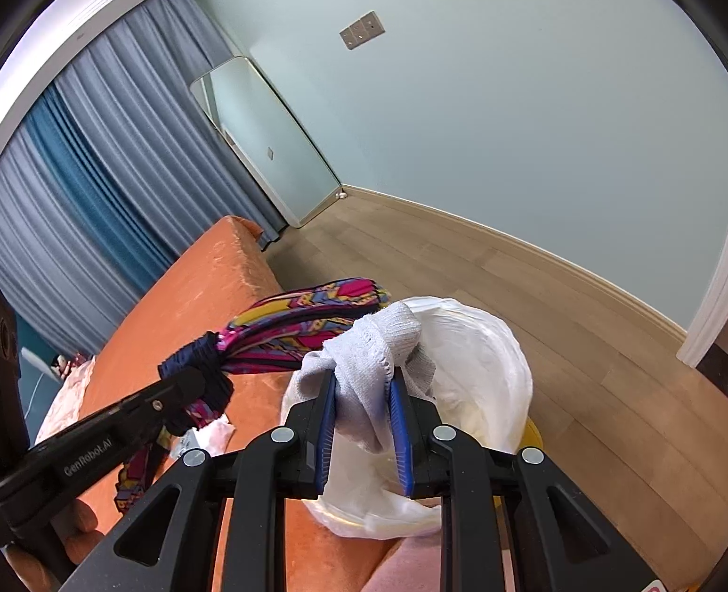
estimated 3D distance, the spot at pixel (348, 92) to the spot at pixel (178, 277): 114.9 centimetres
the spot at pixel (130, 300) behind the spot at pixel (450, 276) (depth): 66.6 centimetres
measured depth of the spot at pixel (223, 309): 65.4 centimetres
